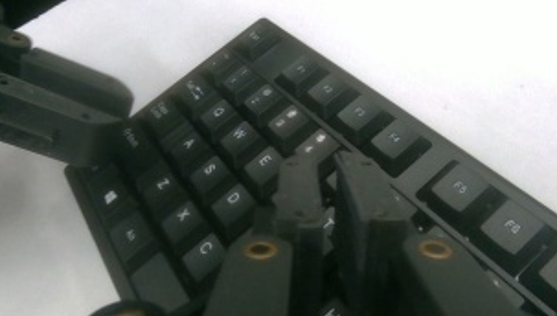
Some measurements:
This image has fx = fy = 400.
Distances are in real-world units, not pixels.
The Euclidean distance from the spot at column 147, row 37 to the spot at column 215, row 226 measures 16.6 centimetres.
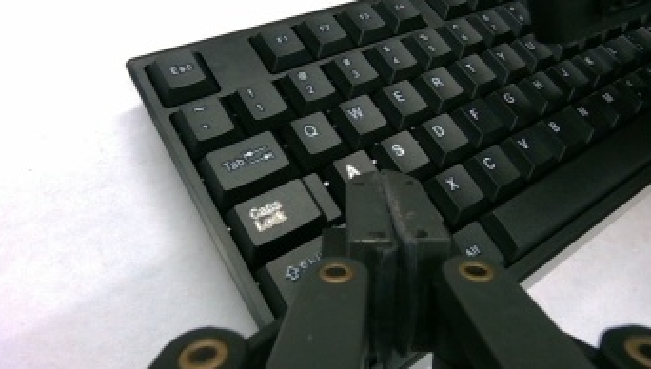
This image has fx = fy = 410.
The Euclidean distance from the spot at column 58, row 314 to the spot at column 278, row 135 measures 8.0 centimetres.
